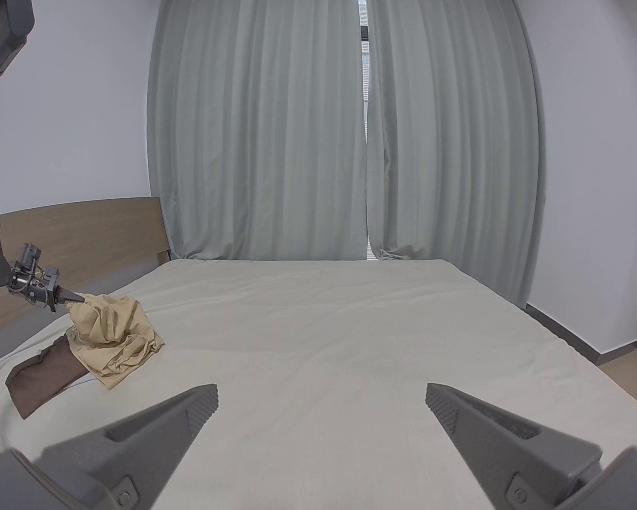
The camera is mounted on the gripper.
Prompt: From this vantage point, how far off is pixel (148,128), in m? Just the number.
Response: 1.280

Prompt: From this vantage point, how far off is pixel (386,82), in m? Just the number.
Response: 1.182

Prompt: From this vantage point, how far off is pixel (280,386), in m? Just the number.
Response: 0.428

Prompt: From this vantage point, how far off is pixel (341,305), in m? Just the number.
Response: 0.811

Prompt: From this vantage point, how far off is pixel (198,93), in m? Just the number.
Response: 1.257

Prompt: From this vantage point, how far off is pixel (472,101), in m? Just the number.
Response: 1.144

